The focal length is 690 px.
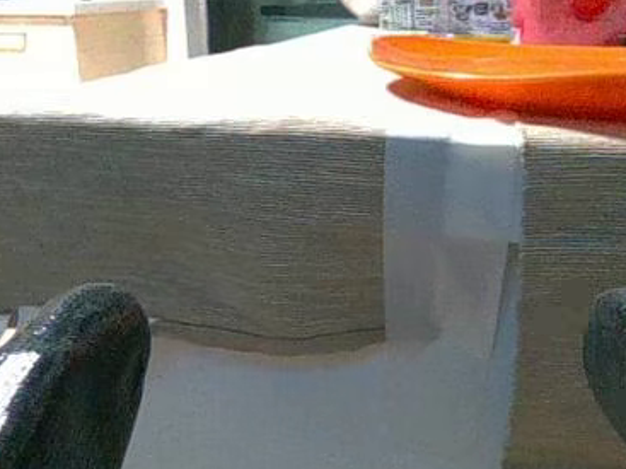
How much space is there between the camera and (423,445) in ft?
0.96

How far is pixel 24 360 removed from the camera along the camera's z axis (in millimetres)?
72

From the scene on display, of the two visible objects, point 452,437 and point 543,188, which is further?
point 452,437

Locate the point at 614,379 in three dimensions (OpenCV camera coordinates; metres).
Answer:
(0.043, 0.021, 0.097)

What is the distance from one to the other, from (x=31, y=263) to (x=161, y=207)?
0.230ft

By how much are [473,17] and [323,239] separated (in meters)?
0.44

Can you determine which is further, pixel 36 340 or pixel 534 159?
pixel 534 159

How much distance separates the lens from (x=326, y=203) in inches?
9.81

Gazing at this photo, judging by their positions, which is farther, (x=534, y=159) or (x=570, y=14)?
(x=570, y=14)

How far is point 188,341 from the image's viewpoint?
0.28 meters

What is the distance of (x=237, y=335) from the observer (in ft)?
0.90

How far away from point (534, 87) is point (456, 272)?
0.07 m

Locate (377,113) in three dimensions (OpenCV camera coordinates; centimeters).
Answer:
(2.4, -4.5, 26.4)

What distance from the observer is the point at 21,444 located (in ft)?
0.20

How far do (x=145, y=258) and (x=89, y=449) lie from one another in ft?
0.67

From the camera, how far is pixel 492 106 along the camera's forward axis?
0.27 meters

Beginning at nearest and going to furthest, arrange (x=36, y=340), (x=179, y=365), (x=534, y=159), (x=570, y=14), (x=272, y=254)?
(x=36, y=340), (x=534, y=159), (x=272, y=254), (x=179, y=365), (x=570, y=14)

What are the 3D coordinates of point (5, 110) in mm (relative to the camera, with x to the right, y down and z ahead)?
(-125, -50, 284)

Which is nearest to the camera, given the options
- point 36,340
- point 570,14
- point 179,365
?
point 36,340

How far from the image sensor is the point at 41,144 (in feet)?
0.90

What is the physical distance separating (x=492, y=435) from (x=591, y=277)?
8.6 centimetres

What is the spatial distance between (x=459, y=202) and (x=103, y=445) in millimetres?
177

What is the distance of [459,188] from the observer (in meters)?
0.24
